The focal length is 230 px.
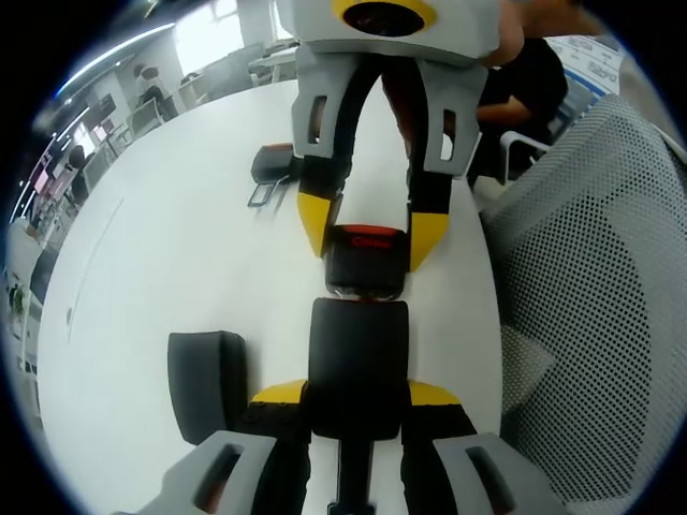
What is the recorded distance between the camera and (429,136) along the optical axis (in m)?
0.097

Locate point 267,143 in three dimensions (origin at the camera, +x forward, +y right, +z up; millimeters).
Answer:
(240, -106, 164)

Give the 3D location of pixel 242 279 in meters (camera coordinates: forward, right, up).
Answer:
(0.154, -0.081, -0.005)

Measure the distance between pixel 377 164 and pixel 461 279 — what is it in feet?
0.457

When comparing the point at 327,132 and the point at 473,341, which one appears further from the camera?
the point at 473,341

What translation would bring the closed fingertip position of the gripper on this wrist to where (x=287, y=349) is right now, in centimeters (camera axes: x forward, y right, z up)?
(1.7, -4.4, 1.1)

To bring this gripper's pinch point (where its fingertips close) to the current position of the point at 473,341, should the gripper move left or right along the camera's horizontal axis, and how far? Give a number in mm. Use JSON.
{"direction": "right", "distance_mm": 78}

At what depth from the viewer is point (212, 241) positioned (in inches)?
6.72

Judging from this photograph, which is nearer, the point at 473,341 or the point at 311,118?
the point at 311,118

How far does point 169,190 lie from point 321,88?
25.6 centimetres

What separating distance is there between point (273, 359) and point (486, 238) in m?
0.204

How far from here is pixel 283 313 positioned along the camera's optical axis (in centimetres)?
14.3

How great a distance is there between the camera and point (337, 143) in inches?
4.40

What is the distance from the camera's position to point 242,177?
209 mm

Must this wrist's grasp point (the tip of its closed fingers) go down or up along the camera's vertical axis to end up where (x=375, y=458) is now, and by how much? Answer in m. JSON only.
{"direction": "down", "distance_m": 0.050}

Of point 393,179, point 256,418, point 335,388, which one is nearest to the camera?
point 256,418

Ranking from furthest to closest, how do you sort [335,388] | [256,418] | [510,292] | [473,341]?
[510,292], [473,341], [335,388], [256,418]

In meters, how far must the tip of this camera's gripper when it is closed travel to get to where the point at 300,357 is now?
0.039

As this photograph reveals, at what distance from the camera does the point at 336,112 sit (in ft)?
0.324

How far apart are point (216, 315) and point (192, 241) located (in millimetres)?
83

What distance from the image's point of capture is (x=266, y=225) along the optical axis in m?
0.176

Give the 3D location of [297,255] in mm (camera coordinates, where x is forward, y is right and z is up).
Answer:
(163, -40, 13)

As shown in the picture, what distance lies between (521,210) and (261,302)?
0.216 metres

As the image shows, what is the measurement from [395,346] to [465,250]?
0.109 m

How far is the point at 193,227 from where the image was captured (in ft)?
0.588

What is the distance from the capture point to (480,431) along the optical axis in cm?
10.3

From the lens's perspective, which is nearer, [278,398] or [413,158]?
[278,398]
